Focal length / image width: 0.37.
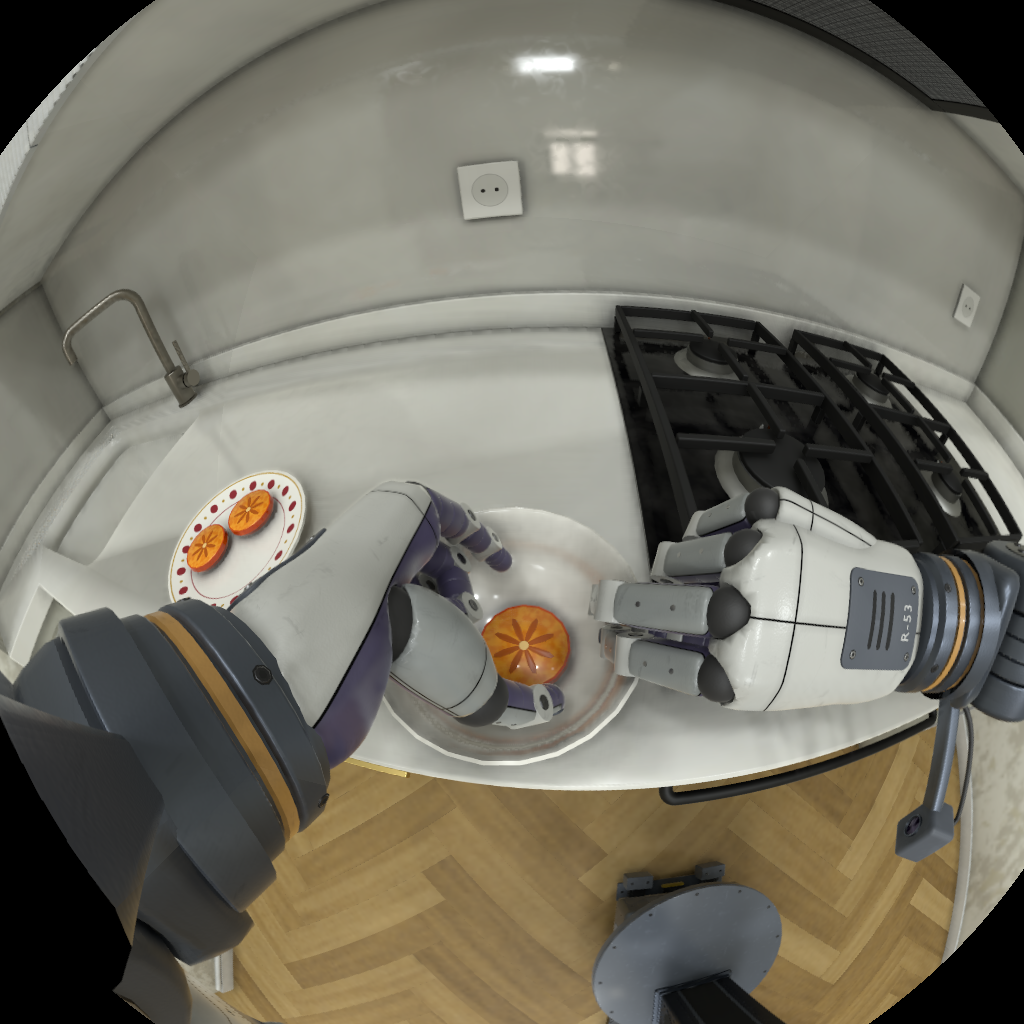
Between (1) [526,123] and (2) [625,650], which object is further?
(1) [526,123]

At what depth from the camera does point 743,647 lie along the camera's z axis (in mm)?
90

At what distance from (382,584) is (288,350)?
0.710m

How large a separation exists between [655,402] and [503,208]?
0.361 m

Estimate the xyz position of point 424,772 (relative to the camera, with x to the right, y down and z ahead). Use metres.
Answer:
(-0.052, 0.154, 0.181)

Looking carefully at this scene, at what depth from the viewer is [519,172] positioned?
35.9 centimetres

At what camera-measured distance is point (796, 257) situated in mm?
372

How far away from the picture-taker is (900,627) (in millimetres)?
76

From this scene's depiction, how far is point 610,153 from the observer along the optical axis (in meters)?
0.325

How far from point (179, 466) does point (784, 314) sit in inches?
39.73

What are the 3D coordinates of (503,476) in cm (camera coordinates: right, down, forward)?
(-0.8, -3.1, 33.1)

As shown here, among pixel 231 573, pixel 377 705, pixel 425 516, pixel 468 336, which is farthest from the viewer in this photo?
pixel 468 336

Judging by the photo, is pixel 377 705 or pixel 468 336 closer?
pixel 377 705

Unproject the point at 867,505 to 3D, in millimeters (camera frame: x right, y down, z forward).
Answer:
(357, -7, 258)

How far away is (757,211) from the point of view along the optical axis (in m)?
0.338

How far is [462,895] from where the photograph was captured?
2.104 feet

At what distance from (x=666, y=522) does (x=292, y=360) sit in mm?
698

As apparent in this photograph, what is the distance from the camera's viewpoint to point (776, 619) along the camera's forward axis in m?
0.089

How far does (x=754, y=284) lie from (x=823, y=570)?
1.909 ft

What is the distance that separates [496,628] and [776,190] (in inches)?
26.34

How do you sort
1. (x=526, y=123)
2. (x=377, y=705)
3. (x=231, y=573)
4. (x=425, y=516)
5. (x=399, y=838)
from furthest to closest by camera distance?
(x=399, y=838) → (x=526, y=123) → (x=231, y=573) → (x=425, y=516) → (x=377, y=705)

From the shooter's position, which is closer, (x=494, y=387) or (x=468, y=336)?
(x=494, y=387)

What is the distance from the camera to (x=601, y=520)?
29.0 centimetres
